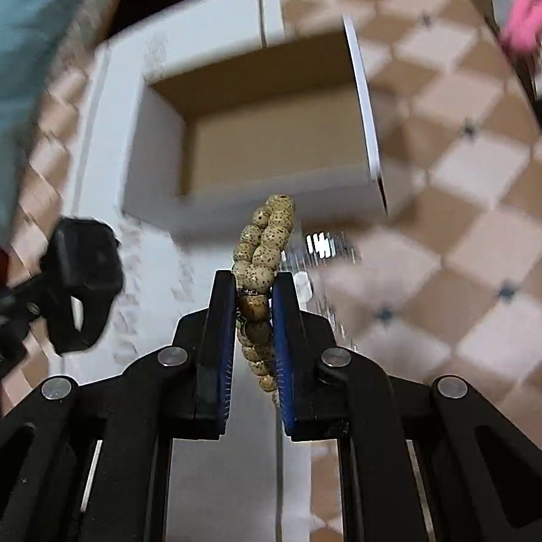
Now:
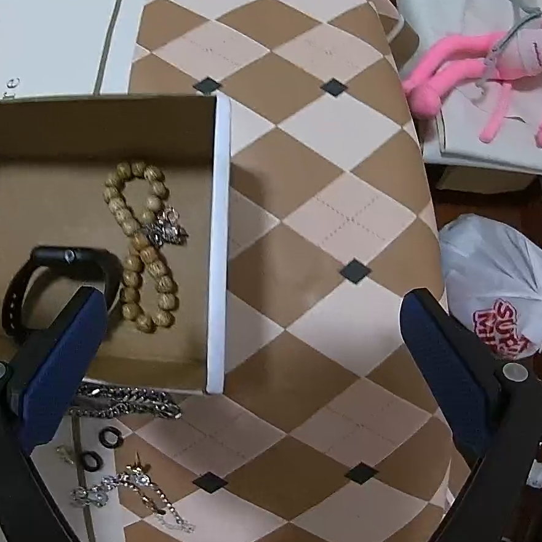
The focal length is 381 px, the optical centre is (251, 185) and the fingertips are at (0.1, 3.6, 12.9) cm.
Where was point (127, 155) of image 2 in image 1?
[292, 90]
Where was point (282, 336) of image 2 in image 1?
[427, 190]
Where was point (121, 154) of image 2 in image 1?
[287, 90]
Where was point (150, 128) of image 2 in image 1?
[304, 63]
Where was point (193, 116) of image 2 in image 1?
[331, 44]
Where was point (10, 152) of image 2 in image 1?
[205, 108]
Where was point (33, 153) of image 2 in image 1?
[224, 105]
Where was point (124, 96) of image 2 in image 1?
[284, 42]
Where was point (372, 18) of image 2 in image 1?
out of view
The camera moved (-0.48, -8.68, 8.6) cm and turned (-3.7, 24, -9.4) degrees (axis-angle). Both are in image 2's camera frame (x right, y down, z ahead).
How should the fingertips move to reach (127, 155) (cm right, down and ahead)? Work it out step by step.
In image 1: (292, 90)
Lens distortion: small
With the camera's turn undone = (292, 90) rotated by (3.7, -24, 9.4) degrees = (147, 54)
Shift in y = 54 - 155 = -101 px
Pixels from centre = 54 - 185 = -131 px
Depth = (focal length * move down - pixels from centre * move ahead) / shift = (381 * (-8.68) - (-131) * 8.6) / (-101) = (-3307.08 - (-1126.6)) / (-101) = -2180.48 / (-101) = 21.6 cm
Right of the camera ~ -7.3 cm
Down from the camera ~ -1.8 cm
From the fingertips = (right, down, depth) - fingertips = (-7.3, -1.8, 21.6) - (0.1, 3.6, 12.9) = (-7.4, -5.4, 8.7) cm
Between the fingers? no
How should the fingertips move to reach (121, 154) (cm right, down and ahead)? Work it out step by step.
In image 1: (287, 90)
Lens distortion: small
With the camera's turn undone = (287, 90) rotated by (3.7, -24, 9.4) degrees = (141, 53)
Shift in y = 53 - 154 = -101 px
Pixels from centre = 53 - 185 = -132 px
Depth = (focal length * move down - pixels from centre * move ahead) / shift = (381 * (-8.68) - (-132) * 8.6) / (-101) = (-3307.08 - (-1135.2)) / (-101) = -2171.88 / (-101) = 21.5 cm
Right of the camera ~ -7.7 cm
Down from the camera ~ -1.8 cm
From the fingertips = (right, down, depth) - fingertips = (-7.7, -1.8, 21.5) - (0.1, 3.6, 12.9) = (-7.8, -5.4, 8.6) cm
Between the fingers? no
